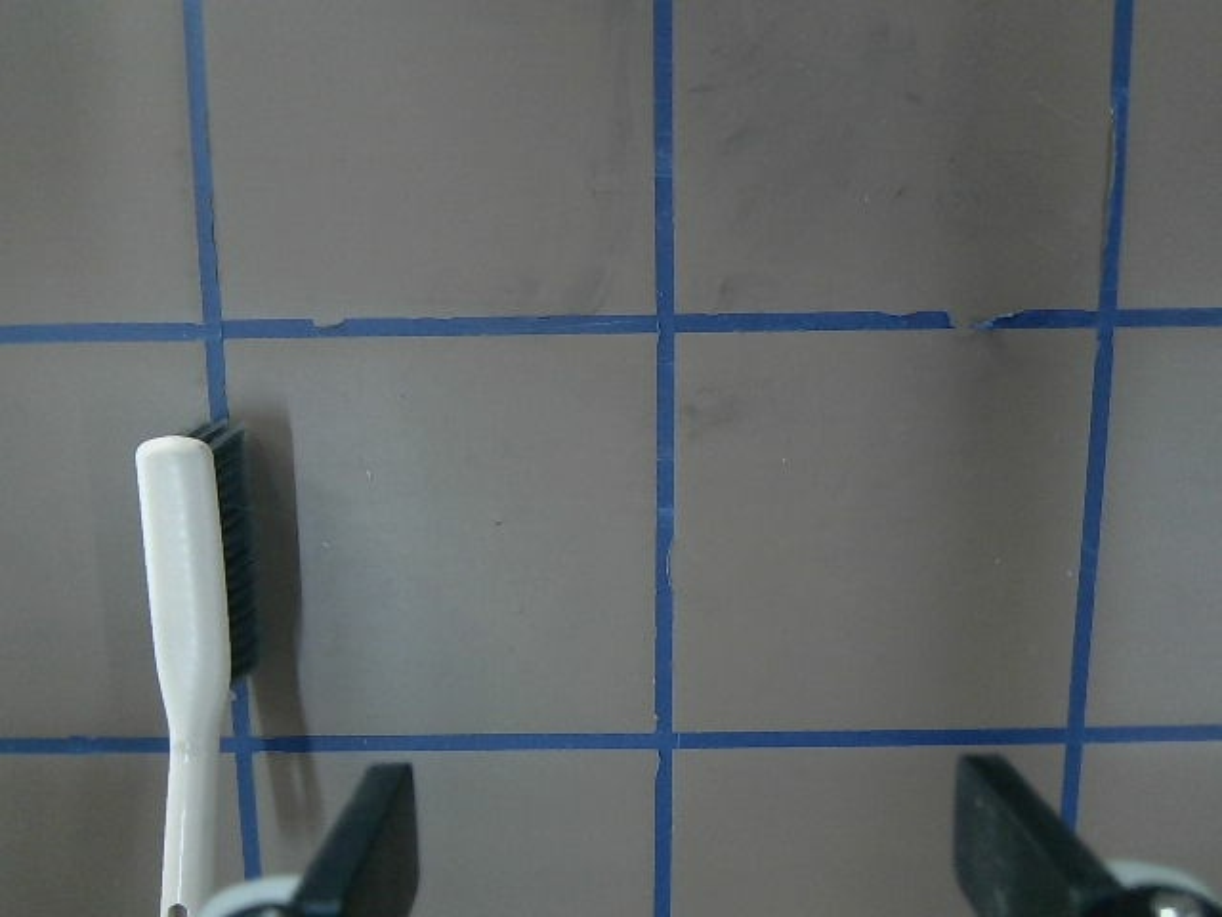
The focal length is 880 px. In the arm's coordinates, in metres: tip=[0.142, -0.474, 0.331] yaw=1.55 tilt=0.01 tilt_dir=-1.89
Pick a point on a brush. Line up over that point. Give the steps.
Brush: pixel (188, 476)
Going straight down, the gripper lands at: (645, 509)
Offset right in the image: about -0.225 m
Offset up in the image: about 0.029 m
Image right, in the arm's axes = (cos(yaw), sin(yaw)) = (cos(1.55), sin(1.55)) = (0.021, 1.000)
Image up, in the arm's axes = (-sin(yaw), cos(yaw)) = (-1.000, 0.021)
Move = offset right * image right + offset up * image up = -0.225 * (0.021, 1.000) + 0.029 * (-1.000, 0.021) = (-0.034, -0.224) m
New position = tip + move = (0.142, -0.474) + (-0.034, -0.224) = (0.108, -0.698) m
Length of the move = sqrt((-0.034)^2 + (-0.224)^2) = 0.227 m
Lined up before the move (within 0.02 m)? 0.227 >= 0.02, so no
